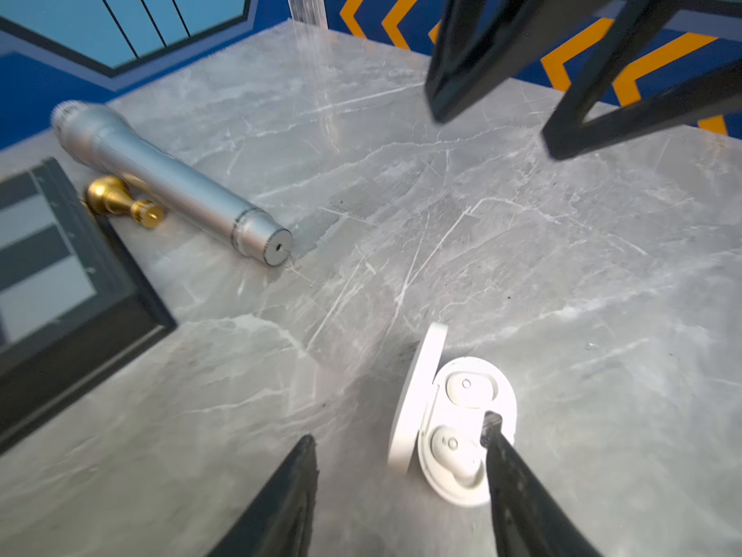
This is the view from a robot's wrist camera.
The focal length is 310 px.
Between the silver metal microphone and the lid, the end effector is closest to the lid.
